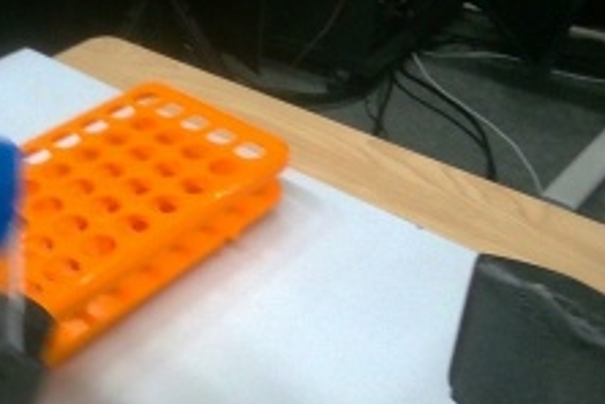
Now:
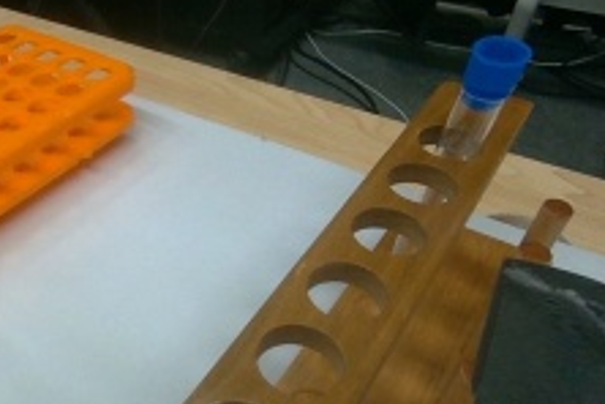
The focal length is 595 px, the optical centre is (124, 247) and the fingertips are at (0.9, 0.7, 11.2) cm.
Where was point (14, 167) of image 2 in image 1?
[168, 249]
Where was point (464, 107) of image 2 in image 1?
out of view
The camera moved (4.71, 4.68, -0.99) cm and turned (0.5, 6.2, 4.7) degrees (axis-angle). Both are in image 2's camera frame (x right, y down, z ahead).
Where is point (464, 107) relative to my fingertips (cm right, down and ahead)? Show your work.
Match in image 1: out of view, so can't triangulate
Depth by eye ≈ 19.9 cm
Right of the camera = (x - centre x) * depth / focal length = (464 - 124) * 19.9 / 595 = 11.4 cm
Down from the camera = (y - centre y) * depth / focal length = (107 - 247) * 19.9 / 595 = -4.7 cm
Offset = (right, down, depth) - fingertips = (11.4, -4.7, 19.9) - (0.9, 0.7, 11.2) = (10.5, -5.4, 8.7) cm
Between the fingers? no
